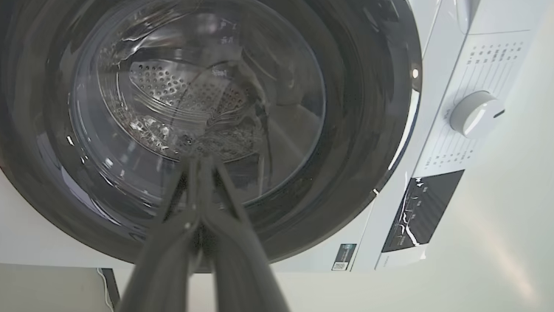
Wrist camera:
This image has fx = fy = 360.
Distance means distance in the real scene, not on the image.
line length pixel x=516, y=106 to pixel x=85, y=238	679 millimeters.
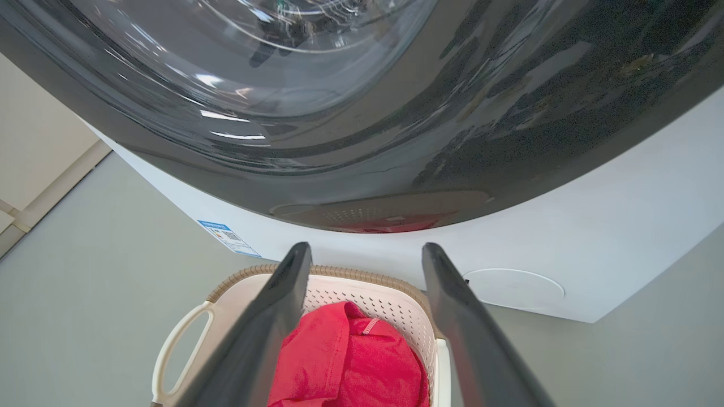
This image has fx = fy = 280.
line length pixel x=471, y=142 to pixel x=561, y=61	54 millimeters.
